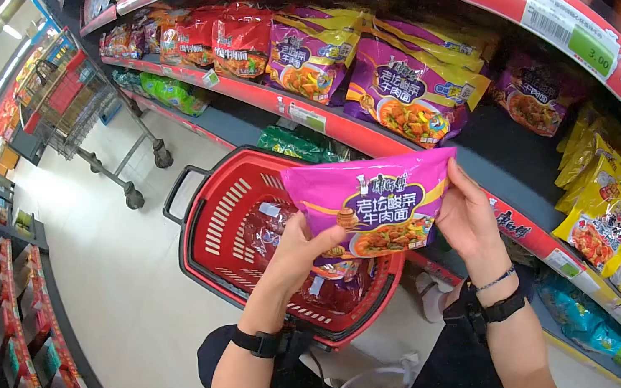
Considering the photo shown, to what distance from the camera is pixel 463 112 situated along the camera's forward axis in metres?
0.306

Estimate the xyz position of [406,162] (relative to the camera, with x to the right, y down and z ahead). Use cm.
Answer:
(9.8, -3.3, 24.9)

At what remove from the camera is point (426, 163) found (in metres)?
0.251

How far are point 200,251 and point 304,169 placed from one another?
1.379 ft

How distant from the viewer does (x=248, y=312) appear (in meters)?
0.286

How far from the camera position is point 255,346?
27.4cm

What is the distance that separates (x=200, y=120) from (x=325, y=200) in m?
0.834

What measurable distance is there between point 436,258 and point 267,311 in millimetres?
464

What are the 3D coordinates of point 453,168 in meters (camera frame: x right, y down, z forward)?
(0.158, -0.031, 0.254)

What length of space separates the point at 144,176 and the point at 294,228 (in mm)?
1129

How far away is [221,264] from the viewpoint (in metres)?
0.610

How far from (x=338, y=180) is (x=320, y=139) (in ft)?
1.170

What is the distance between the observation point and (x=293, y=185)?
0.268 metres

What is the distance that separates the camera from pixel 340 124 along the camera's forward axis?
16.53 inches

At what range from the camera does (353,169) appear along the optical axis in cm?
25.4

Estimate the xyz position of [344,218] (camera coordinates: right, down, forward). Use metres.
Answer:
(0.036, 0.026, 0.277)

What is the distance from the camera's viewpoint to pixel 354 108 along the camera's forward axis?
393mm

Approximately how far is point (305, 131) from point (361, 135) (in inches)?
9.59
